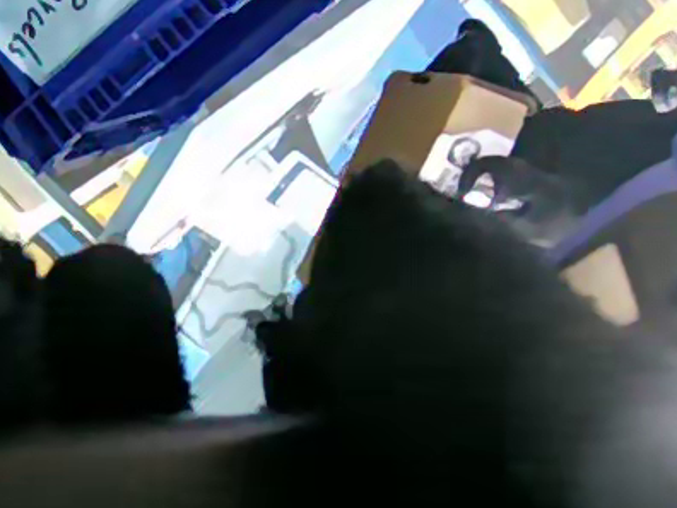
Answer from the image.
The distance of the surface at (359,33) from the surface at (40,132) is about 56.3 cm.
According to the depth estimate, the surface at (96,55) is 52.7 cm from the camera.
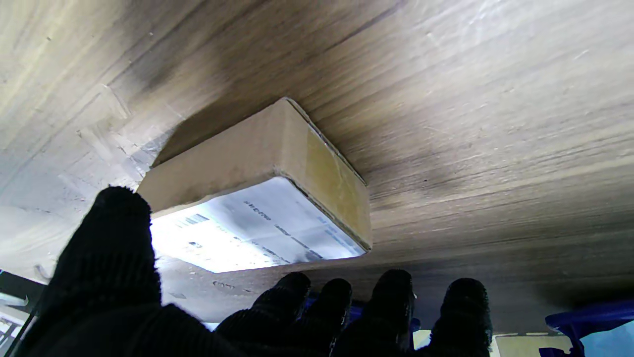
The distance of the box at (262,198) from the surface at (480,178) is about 12.4 cm.
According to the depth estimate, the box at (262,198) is 11.3 cm from the camera.
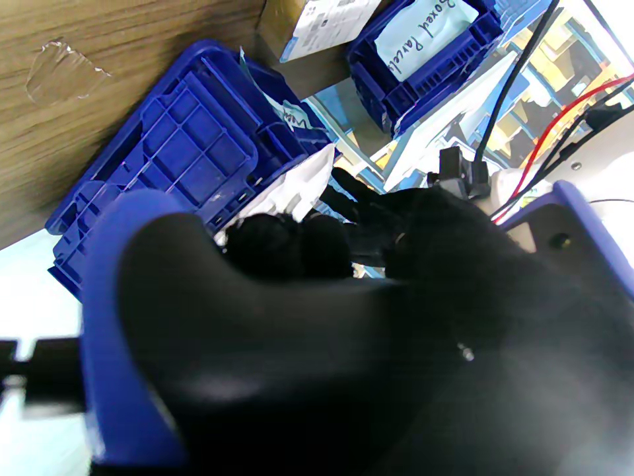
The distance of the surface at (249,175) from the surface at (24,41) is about 17.1 cm.
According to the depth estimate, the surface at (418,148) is 80.2 cm from the camera.
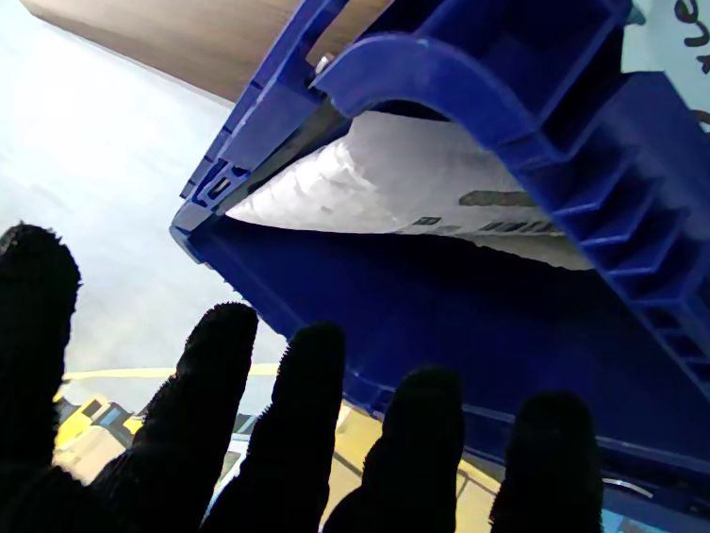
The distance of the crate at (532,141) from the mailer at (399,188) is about 5.2 cm.
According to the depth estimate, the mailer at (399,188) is 15.1 cm from the camera.
